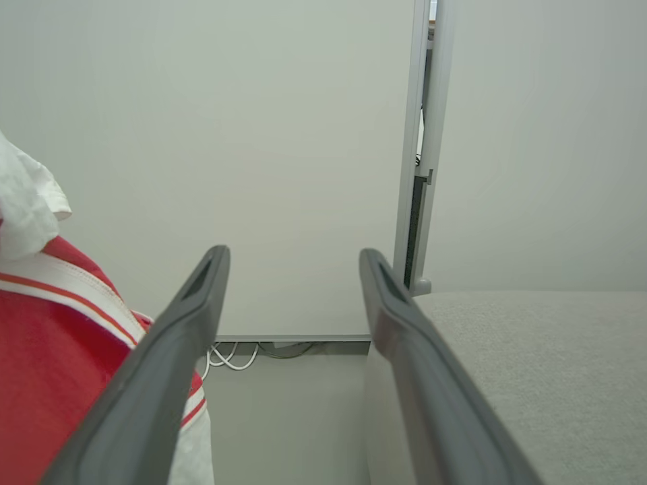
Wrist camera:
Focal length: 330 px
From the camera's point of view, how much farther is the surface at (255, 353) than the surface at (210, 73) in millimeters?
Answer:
264 mm
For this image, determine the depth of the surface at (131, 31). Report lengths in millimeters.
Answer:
593 mm
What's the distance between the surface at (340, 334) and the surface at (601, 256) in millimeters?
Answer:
653 mm
